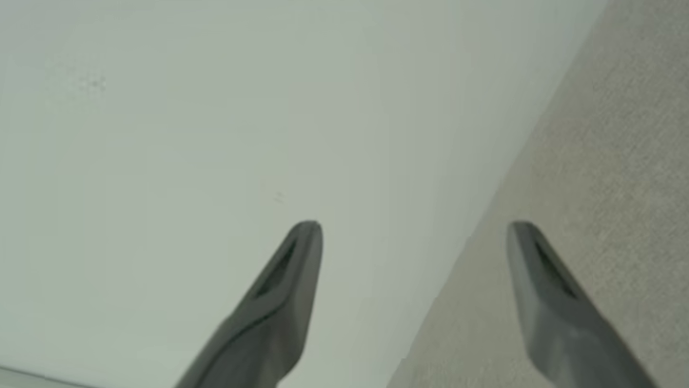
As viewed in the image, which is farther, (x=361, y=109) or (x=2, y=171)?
(x=2, y=171)

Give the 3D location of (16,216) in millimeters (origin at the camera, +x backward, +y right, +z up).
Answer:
(-852, -555, -39)

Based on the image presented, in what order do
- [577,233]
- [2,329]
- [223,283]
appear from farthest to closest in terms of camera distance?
[2,329] → [223,283] → [577,233]

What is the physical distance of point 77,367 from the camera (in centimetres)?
108.8

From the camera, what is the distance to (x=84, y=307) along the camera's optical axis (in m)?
0.963

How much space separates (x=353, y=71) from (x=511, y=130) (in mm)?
230

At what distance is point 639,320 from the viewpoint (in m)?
0.202

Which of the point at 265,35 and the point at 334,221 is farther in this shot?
the point at 334,221

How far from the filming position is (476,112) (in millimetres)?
620

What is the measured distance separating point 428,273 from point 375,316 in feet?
0.494

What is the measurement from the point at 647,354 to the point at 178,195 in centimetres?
71.4

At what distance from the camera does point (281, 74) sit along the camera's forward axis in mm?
641

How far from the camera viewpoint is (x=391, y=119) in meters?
0.647

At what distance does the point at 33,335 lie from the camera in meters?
1.036

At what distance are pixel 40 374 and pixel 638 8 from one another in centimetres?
132.8

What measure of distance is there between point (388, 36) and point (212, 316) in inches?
24.75

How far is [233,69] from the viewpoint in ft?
2.125

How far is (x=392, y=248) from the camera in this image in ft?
2.522

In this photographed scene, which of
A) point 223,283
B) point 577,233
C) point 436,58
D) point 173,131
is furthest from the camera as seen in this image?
point 223,283

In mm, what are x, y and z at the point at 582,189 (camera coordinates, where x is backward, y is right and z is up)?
(-287, 156, 4)

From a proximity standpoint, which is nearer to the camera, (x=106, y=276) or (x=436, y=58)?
(x=436, y=58)

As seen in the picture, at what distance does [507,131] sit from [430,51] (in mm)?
153

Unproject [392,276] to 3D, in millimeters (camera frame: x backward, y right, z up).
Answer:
(-805, 84, -144)
